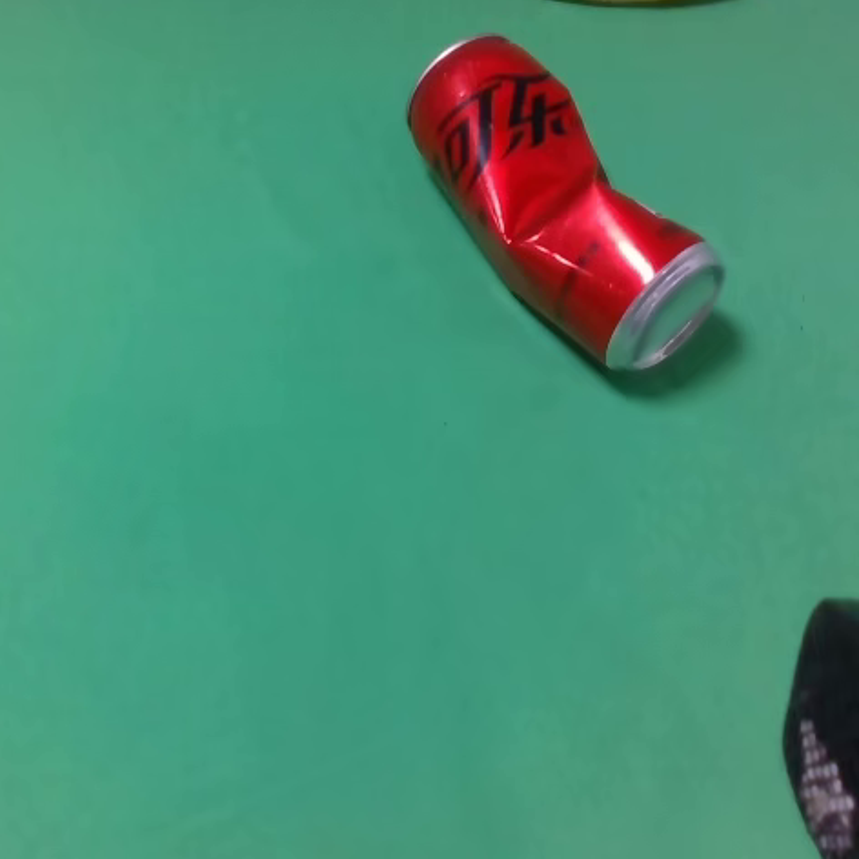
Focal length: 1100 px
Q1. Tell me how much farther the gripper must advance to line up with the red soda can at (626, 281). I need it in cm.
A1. About 26.0 centimetres.

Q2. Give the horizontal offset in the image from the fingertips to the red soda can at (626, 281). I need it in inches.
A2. Right 4.4 inches.

